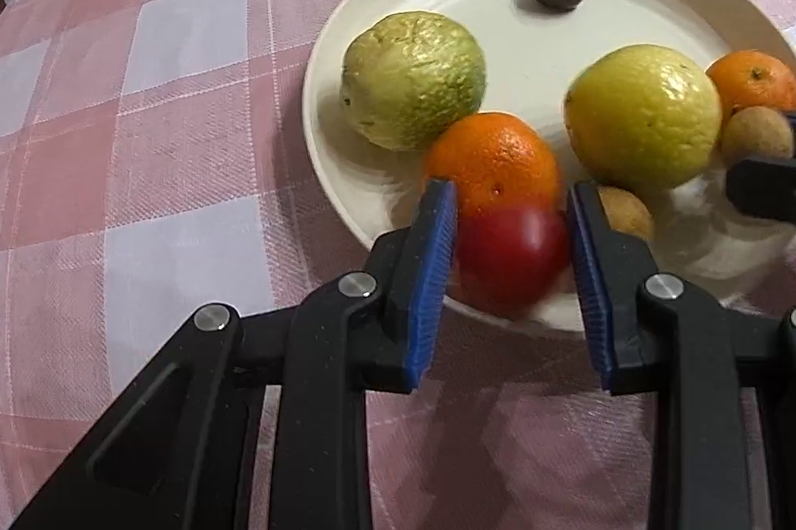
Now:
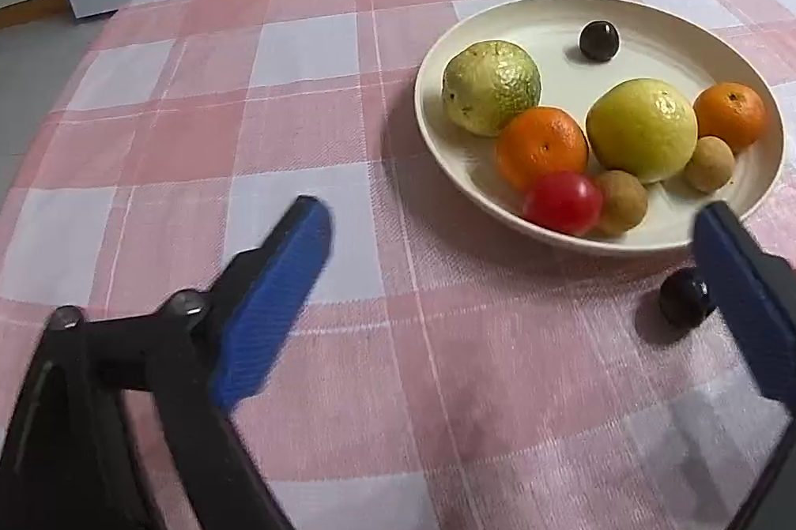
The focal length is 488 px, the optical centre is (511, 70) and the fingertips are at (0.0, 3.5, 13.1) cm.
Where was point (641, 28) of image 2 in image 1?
out of view
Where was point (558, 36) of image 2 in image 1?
out of view
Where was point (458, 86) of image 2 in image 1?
[355, 90]
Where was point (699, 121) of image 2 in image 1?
[721, 108]
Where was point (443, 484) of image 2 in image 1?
out of view
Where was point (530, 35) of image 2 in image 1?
out of view
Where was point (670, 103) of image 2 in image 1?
[687, 82]
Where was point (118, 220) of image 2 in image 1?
[2, 297]
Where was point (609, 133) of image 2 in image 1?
[599, 131]
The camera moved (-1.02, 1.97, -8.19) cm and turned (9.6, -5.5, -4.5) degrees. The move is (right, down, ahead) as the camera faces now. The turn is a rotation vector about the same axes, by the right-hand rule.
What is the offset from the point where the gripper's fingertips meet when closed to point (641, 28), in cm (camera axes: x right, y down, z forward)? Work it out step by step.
In image 1: out of view, so can't triangulate
Depth: about 33.3 cm
Right of the camera: about 9.1 cm
Down from the camera: about -3.0 cm
From the fingertips = (right, down, depth) - fingertips = (9.1, -3.0, 33.3) - (0.0, 3.5, 13.1) = (9.1, -6.5, 20.2) cm
If I closed now, would that point be between the fingertips? no
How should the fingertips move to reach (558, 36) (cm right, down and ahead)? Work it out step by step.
In image 1: out of view, so can't triangulate
Depth: about 33.3 cm
Right of the camera = (x - centre x) * depth / focal length = (558 - 511) * 33.3 / 488 = 3.2 cm
Down from the camera = (y - centre y) * depth / focal length = (36 - 70) * 33.3 / 488 = -2.3 cm
From the fingertips = (right, down, depth) - fingertips = (3.2, -2.3, 33.3) - (0.0, 3.5, 13.1) = (3.2, -5.8, 20.2) cm
If I closed now, would that point be between the fingertips? no
